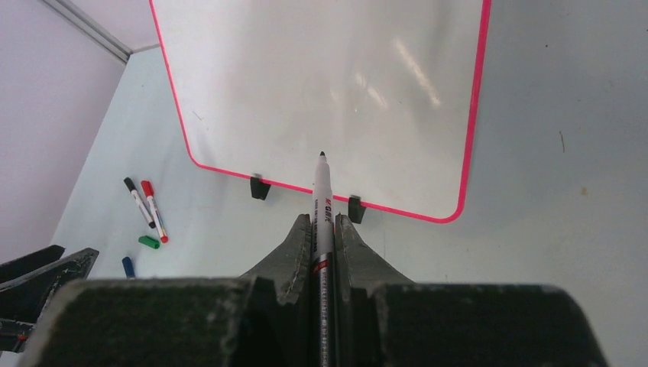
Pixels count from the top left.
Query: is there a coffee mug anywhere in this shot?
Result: No, there's no coffee mug in view.
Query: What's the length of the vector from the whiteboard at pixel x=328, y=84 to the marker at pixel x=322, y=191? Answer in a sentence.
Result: My estimate is 230 millimetres.
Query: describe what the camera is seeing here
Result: A black gripper holds a white pen-like marker over a pale surface, with a pink-edged white board ahead and a few markers and caps lying off to the left.
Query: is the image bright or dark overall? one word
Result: Bright
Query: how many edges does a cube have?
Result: 12 edges
